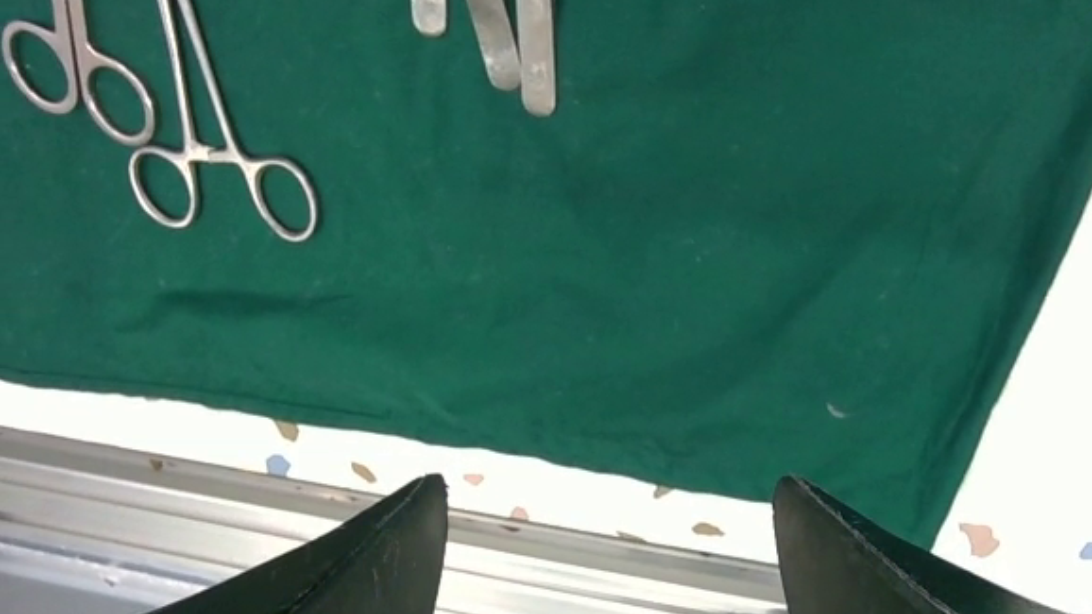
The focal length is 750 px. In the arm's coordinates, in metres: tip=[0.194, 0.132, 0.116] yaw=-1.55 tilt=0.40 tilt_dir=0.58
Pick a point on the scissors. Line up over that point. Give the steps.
Scissors: pixel (68, 44)
Spot straight below the gripper: (685, 290)
Gap right in the image ≈ -0.202 m
Gap up in the image ≈ 0.069 m
Image right, in the arm's axes = (cos(yaw), sin(yaw)) = (cos(-1.55), sin(-1.55)) = (0.021, -1.000)
Image up, in the arm's axes = (-sin(yaw), cos(yaw)) = (1.000, 0.021)
Move = gap right × image right + gap up × image up = -0.202 × (0.021, -1.000) + 0.069 × (1.000, 0.021) = (0.065, 0.203) m
New position = tip + move = (0.194, 0.132) + (0.065, 0.203) = (0.259, 0.335) m
Distance to move = √(0.065² + 0.203²) = 0.213 m
Lined up before moving (within 0.02 m)? 0.213 ≥ 0.02, so no
